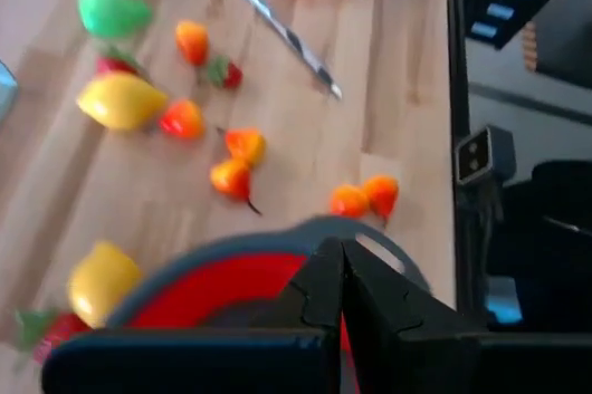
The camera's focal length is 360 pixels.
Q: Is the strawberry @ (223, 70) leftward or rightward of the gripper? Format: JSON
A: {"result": "left"}
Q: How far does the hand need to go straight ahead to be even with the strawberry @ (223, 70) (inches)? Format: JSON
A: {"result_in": 9.6}
